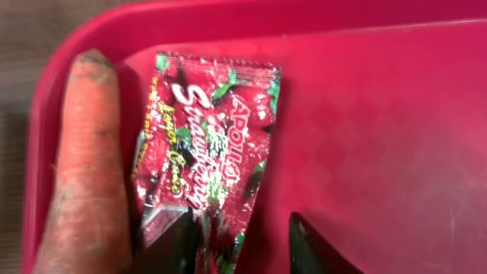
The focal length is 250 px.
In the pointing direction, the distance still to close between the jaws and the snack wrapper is 2 cm.
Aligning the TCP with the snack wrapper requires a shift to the left.
